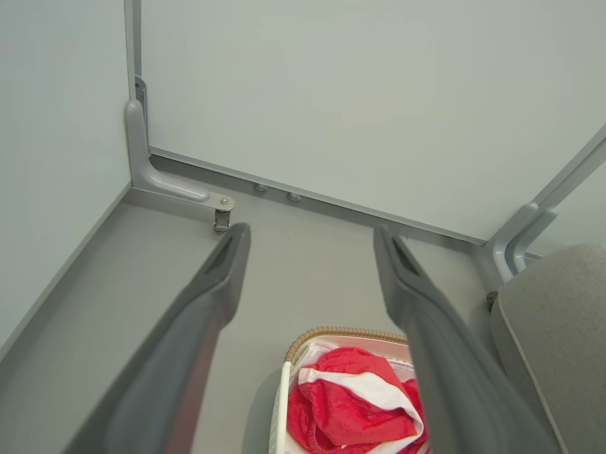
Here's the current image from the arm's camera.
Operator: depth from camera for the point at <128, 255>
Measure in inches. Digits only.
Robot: 23.2
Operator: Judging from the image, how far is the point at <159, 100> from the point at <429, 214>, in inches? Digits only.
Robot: 27.1
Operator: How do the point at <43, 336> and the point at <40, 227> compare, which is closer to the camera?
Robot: point at <40, 227>
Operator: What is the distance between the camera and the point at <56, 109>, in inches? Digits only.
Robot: 13.4
